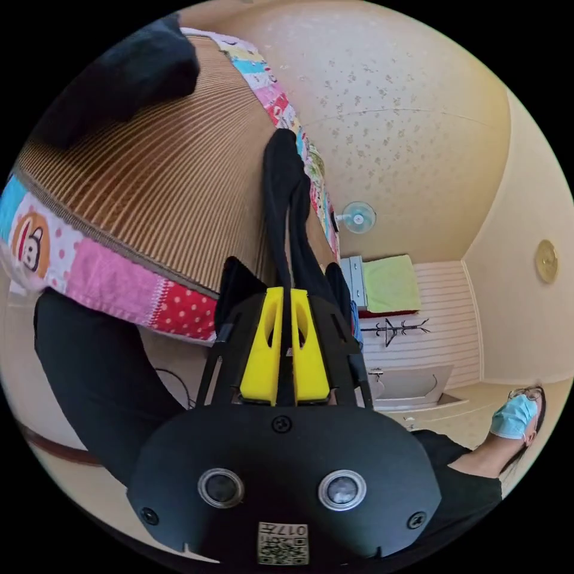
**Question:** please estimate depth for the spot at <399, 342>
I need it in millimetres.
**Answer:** ~2284 millimetres.

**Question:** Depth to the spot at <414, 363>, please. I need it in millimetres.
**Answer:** ~2077 millimetres.

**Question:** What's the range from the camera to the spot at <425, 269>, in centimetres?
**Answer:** ~242.3 centimetres.

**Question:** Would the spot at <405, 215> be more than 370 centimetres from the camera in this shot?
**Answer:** No.

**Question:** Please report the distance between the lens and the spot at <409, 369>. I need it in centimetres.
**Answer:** ~192.7 centimetres.

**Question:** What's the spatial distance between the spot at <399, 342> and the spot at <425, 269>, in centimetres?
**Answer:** ~140.1 centimetres.

